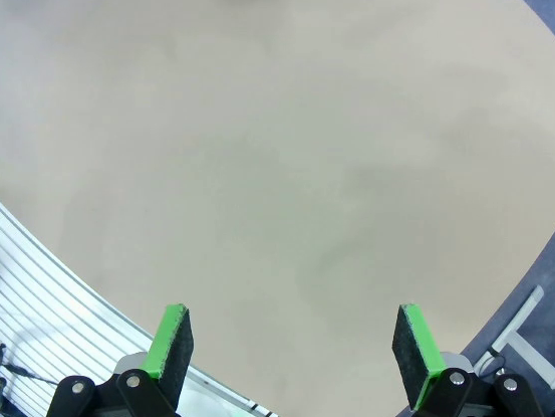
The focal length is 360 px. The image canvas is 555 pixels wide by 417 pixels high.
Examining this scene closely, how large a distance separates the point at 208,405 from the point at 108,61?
467 millimetres

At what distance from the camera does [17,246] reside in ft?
1.739

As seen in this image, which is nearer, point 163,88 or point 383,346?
point 163,88

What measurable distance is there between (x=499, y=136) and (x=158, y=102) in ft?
1.227

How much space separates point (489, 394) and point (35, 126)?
0.483 metres

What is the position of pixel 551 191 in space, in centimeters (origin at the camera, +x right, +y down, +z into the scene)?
(33.4, -2.5, 35.6)

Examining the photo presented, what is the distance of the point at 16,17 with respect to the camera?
35.1cm

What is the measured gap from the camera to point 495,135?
0.350 metres

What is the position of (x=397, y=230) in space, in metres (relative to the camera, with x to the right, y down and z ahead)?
(0.127, 0.023, 0.369)

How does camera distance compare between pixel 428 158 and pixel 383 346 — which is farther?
pixel 383 346

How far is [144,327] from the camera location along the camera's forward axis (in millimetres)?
400

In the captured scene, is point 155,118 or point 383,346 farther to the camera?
point 383,346

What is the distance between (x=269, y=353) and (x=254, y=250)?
12.5 cm

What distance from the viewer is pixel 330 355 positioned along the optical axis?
0.396 meters

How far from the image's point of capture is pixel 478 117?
1.141 ft

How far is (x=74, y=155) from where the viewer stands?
0.372 meters

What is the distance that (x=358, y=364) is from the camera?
39.8 centimetres

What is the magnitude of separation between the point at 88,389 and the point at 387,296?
1.147 ft

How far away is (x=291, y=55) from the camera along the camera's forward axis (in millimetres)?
348

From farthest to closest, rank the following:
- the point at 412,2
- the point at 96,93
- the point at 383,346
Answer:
the point at 383,346
the point at 96,93
the point at 412,2

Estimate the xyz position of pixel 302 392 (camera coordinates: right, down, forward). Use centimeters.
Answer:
(2.9, 22.5, 40.6)

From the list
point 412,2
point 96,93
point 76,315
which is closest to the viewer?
point 412,2

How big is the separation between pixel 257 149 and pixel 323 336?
0.218 meters
